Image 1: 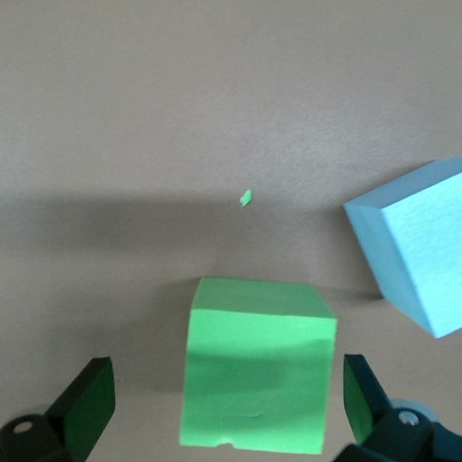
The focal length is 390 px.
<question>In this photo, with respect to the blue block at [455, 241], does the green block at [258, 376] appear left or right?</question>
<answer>left</answer>
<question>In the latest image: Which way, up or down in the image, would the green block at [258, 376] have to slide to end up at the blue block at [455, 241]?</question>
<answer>up</answer>
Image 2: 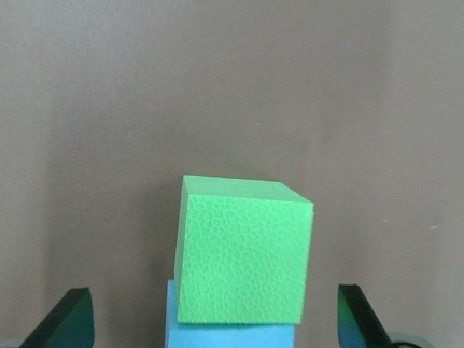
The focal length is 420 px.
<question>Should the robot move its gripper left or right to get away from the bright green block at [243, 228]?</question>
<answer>left</answer>
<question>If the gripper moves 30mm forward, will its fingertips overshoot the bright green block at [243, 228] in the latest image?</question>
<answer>yes</answer>
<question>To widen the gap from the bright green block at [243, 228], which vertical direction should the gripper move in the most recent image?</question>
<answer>down</answer>
